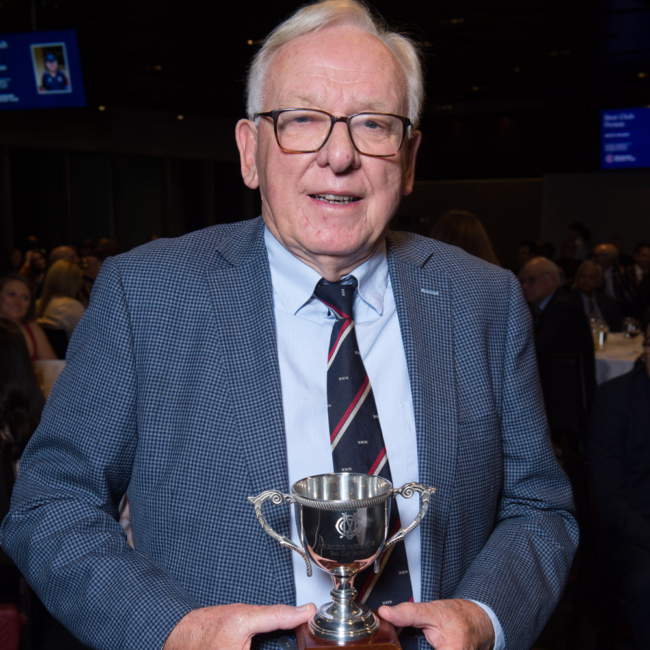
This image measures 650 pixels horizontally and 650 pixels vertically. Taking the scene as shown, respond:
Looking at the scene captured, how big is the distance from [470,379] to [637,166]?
432 inches

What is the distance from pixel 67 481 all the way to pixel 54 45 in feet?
17.8

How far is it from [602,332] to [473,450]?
15.3ft

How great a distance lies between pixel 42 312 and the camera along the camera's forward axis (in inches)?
235

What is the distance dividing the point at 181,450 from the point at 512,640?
2.02ft

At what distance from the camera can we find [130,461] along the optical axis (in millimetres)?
1175

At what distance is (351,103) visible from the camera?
1148 mm

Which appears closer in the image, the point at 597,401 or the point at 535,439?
the point at 535,439

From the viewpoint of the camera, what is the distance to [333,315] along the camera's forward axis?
1.24m

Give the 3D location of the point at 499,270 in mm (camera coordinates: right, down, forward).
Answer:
(351, -110, 1428)

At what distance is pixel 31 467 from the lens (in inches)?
45.4

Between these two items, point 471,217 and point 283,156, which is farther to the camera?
point 471,217

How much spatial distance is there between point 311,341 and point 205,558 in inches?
15.5

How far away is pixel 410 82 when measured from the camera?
1.27 metres

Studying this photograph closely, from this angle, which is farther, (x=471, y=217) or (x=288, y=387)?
(x=471, y=217)

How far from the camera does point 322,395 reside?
119cm

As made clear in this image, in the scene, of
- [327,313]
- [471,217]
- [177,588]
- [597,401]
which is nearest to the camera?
[177,588]

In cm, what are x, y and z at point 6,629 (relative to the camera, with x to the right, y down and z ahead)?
(-84, 80, 187)

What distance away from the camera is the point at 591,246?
1206 centimetres

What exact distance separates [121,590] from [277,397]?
0.37 m

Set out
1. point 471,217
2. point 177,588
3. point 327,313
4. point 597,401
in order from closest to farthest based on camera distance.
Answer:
point 177,588
point 327,313
point 597,401
point 471,217

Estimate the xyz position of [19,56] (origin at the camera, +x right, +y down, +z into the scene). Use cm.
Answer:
(-244, -215, 568)

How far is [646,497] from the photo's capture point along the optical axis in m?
2.89
